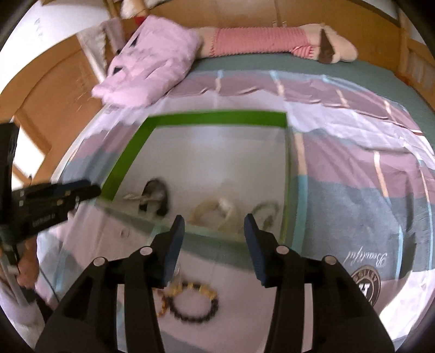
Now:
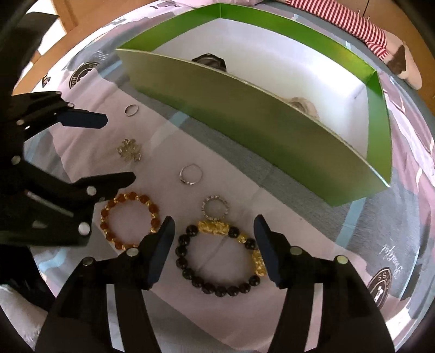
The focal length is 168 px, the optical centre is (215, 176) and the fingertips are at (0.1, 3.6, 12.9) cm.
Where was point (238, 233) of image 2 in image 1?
[199, 287]
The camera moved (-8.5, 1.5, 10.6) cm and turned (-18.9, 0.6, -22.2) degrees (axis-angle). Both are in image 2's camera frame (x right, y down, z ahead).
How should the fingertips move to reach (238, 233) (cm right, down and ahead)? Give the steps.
Match in image 1: (199, 287)
Lens distortion: too large to triangulate
Depth ~ 12.8 cm
Right of the camera ~ 1.9 cm
Down from the camera ~ 4.6 cm
From the fingertips = (right, down, depth) - fingertips = (1.9, 4.6, 12.8) - (0.1, 3.6, 12.9) = (1.8, 1.0, -0.1) cm
Between the fingers? yes
